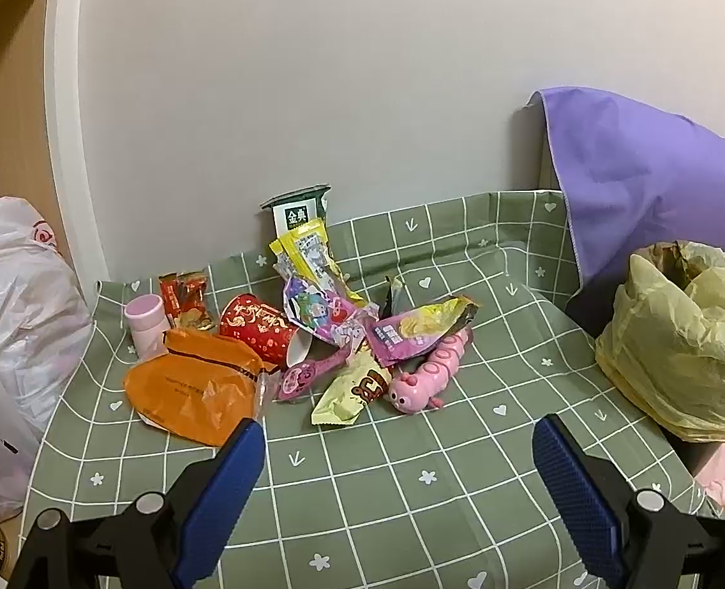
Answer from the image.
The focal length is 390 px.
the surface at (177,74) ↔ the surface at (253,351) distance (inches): 13.1
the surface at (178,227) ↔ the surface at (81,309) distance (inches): 6.6
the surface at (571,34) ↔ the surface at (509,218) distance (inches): 12.3
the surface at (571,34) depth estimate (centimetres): 42.0
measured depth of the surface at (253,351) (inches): 14.0
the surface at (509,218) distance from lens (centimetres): 48.3
